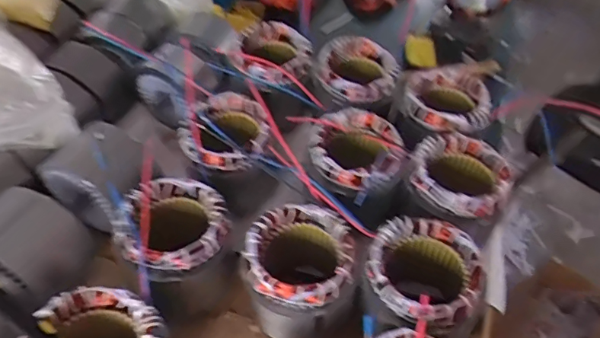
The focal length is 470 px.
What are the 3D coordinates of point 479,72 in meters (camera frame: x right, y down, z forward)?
(0.449, -0.241, 1.172)

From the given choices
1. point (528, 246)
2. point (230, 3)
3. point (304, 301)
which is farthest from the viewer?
point (528, 246)

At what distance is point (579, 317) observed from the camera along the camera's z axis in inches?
51.27

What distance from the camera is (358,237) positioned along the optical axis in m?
0.623

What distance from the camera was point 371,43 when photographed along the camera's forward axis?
2.879 ft

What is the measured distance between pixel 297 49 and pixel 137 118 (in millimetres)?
347

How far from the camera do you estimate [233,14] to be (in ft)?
3.626

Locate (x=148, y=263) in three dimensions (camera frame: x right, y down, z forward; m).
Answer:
(-0.187, 0.117, 0.577)

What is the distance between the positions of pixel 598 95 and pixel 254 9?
140.4cm

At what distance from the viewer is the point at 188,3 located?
3.222 ft

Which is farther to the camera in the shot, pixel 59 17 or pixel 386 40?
pixel 386 40

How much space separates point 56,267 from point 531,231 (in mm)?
1747

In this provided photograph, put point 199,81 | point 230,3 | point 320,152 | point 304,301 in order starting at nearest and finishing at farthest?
point 304,301 → point 320,152 → point 199,81 → point 230,3

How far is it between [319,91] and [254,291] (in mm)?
410

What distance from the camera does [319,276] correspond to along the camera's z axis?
74.8cm

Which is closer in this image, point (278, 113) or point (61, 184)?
point (61, 184)

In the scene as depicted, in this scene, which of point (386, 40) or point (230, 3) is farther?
point (386, 40)

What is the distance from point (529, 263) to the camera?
181.0 centimetres

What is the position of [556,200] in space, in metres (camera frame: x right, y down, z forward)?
(1.077, 0.133, 1.966)

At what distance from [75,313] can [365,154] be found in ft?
1.633

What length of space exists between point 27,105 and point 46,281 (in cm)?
25.6

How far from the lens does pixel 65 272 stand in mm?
682

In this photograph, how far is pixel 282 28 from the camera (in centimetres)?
87.8
